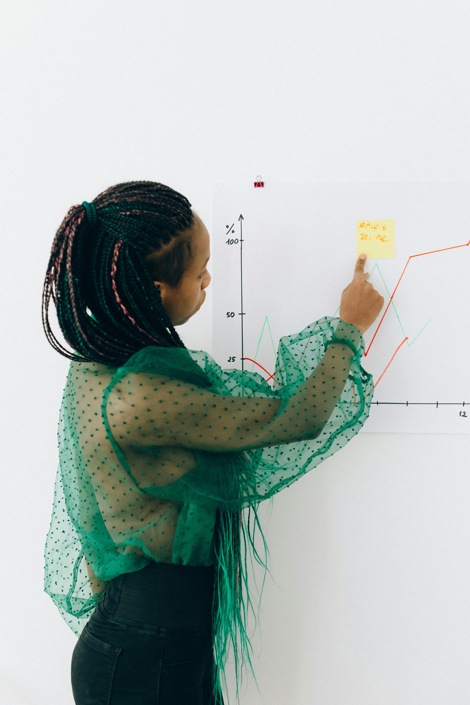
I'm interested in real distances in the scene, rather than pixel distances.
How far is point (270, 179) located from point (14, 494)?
85cm

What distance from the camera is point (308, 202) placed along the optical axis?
937mm

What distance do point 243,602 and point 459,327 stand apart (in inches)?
27.6

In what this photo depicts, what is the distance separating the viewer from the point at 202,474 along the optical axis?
67 cm

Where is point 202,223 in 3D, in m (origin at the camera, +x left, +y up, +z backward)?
(0.05, 0.19, -0.71)

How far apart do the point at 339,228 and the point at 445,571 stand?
28.4 inches

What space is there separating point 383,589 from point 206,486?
54 centimetres

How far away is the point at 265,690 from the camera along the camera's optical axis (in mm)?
986

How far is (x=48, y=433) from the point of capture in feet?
3.34

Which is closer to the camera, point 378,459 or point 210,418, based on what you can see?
point 210,418

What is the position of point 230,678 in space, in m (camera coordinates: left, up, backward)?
(0.01, -0.68, -0.99)

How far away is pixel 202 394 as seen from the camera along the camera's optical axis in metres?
0.63

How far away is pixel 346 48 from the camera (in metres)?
0.93

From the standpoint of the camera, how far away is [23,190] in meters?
1.00

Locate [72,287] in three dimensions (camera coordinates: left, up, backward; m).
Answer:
(0.21, 0.09, -0.63)

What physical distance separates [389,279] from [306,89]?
0.41 meters

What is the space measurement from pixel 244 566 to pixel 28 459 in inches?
20.0

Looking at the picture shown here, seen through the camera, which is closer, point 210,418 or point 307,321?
point 210,418

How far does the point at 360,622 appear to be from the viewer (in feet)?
3.17

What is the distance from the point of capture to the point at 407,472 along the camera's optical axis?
3.14ft

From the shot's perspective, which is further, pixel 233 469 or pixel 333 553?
pixel 333 553
